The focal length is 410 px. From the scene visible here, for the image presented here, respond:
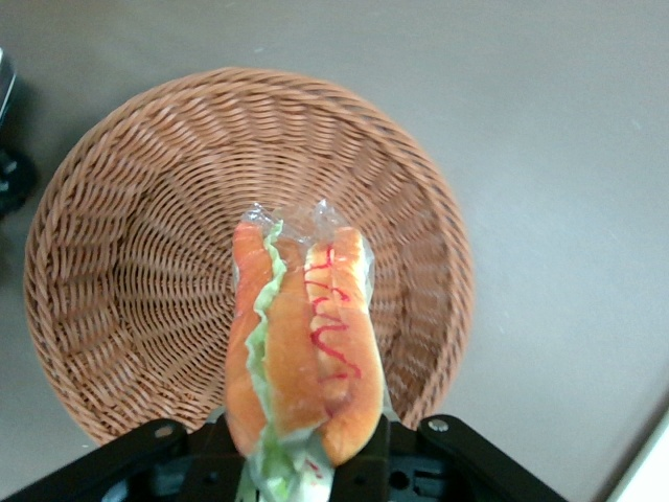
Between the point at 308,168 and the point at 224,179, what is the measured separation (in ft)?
0.201

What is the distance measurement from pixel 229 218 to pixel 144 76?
118 millimetres

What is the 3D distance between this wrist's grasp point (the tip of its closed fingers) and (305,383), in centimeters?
5.9

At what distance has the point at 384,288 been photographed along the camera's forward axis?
309 mm

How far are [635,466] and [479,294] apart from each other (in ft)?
0.736

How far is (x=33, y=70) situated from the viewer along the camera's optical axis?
284mm

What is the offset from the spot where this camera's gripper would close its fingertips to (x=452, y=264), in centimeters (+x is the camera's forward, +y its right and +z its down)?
(10.3, 8.7, -4.7)

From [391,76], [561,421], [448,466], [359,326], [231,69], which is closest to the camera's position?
[448,466]

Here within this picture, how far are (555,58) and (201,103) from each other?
26.5cm

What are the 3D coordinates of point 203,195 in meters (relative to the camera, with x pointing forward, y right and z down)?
(0.291, -0.096, -0.044)

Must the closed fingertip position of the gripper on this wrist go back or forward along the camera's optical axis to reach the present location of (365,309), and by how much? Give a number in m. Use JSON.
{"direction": "back", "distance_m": 0.036}

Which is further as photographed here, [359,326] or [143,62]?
[143,62]

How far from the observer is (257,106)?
10.14 inches

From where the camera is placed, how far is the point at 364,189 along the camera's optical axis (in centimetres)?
29.9

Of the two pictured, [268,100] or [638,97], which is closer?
[268,100]

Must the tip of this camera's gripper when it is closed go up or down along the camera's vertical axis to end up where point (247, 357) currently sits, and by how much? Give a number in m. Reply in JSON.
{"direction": "up", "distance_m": 0.024}

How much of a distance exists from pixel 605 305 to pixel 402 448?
12.48 inches

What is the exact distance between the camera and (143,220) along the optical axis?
29.3 cm

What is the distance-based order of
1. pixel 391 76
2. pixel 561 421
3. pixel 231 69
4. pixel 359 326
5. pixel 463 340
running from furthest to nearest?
pixel 561 421 → pixel 391 76 → pixel 463 340 → pixel 231 69 → pixel 359 326

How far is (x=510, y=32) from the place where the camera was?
303 millimetres

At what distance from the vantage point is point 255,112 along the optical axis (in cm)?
26.4

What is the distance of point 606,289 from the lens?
342 mm

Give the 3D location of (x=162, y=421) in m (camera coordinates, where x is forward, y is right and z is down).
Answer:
(0.113, -0.049, 0.046)

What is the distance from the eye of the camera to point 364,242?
0.490 ft

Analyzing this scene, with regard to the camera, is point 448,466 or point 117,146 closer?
point 448,466

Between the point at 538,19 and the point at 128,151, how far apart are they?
1.016 feet

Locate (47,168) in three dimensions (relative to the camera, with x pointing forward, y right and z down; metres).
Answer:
(0.294, -0.212, -0.064)
